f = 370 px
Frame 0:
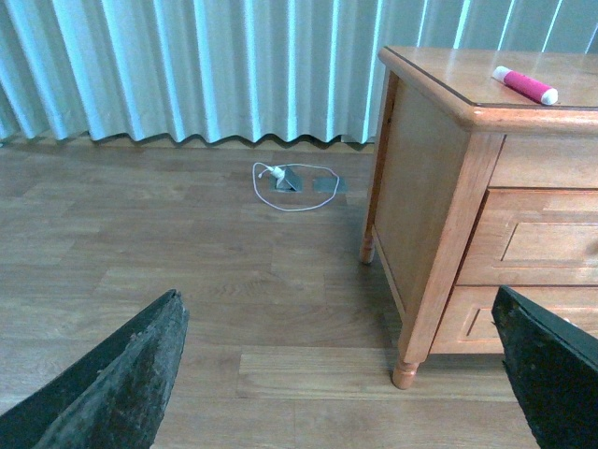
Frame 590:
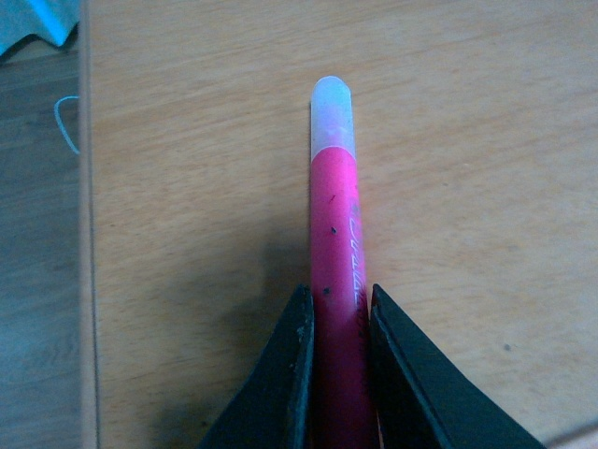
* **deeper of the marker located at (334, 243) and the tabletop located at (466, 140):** tabletop
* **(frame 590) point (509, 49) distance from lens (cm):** 16.7
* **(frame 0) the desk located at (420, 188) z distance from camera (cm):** 53.6
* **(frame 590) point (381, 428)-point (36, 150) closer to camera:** point (381, 428)
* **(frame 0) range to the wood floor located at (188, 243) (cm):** 101.1
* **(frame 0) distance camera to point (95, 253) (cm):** 96.3
